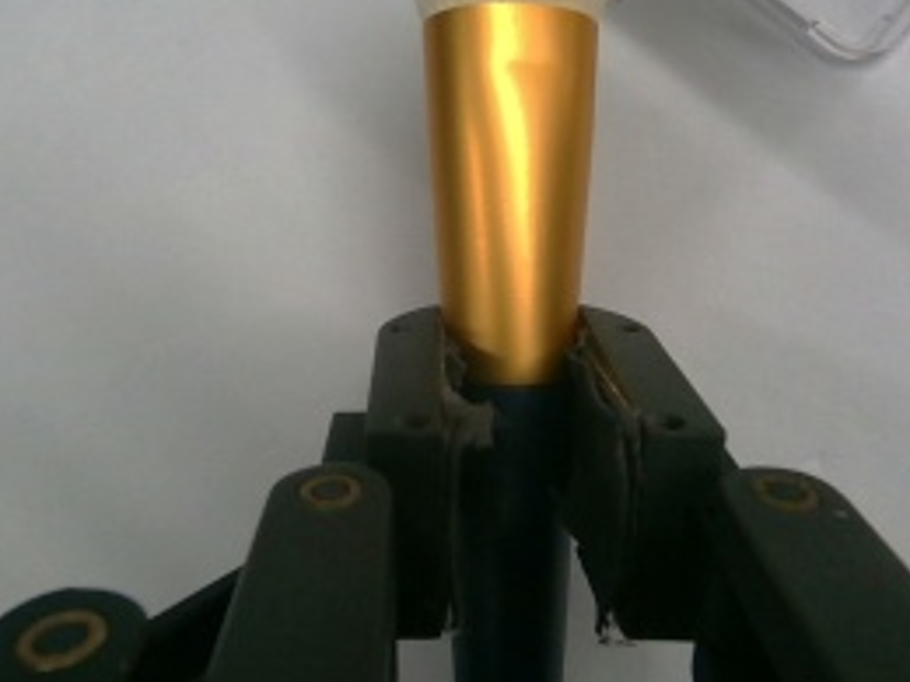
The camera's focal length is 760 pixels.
Question: the gold ferrule near (512, 50) broader than 37 mm
Answer: No.

Question: Please tell me how long the gold ferrule near (512, 50) is. Use a full sentence.
Answer: The actual length of the gold ferrule near (512, 50) is close to 41 mm.

